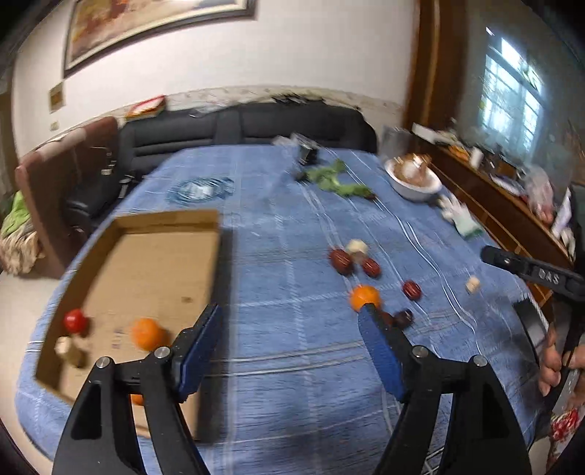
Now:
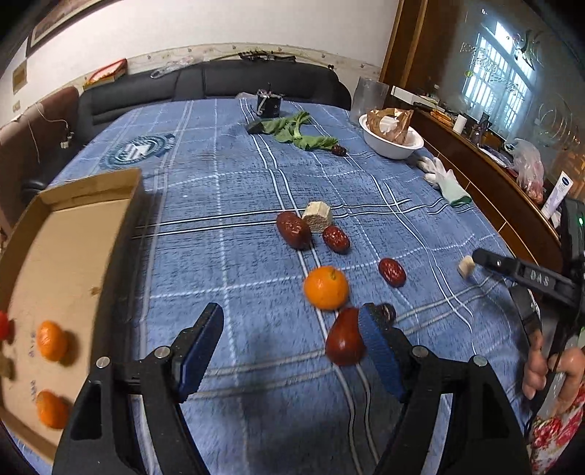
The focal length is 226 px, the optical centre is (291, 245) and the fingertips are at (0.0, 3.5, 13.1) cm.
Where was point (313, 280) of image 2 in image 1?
[358, 294]
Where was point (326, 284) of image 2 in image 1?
[365, 297]
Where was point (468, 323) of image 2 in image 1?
[473, 329]
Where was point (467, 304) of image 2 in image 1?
[472, 314]
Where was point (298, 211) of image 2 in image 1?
[345, 248]
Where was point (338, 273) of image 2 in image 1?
[373, 290]
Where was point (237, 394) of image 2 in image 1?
[305, 369]
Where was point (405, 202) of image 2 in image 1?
[424, 238]
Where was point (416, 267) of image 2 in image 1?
[431, 287]
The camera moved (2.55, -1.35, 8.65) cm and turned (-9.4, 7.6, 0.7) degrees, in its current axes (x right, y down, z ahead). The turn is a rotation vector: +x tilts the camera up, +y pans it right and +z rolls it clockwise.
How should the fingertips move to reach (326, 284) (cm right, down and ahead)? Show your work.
Same point in image 1: (365, 297)
Lens distortion: too large to triangulate
Depth by eye ≈ 16.5 cm
Right of the camera = (x − centre x) × depth ÷ focal length = (326 − 291) × 16.5 ÷ 226 = 2.6 cm
Down from the camera = (y − centre y) × depth ÷ focal length = (284 − 245) × 16.5 ÷ 226 = 2.8 cm
From the fingertips = (right, down, depth) − fingertips = (2.6, 2.8, 16.5) − (0.0, 3.5, 13.1) = (2.6, -0.7, 3.4) cm
Between the fingers? no
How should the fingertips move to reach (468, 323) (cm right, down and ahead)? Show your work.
Same point in image 1: (473, 329)
Lens distortion: too large to triangulate
Depth by eye ≈ 17.7 cm
Right of the camera ≈ 19.3 cm
Down from the camera ≈ 8.4 cm
From the fingertips = (right, down, depth) − fingertips = (19.3, 8.4, 17.7) − (0.0, 3.5, 13.1) = (19.3, 4.9, 4.6) cm
Between the fingers? no
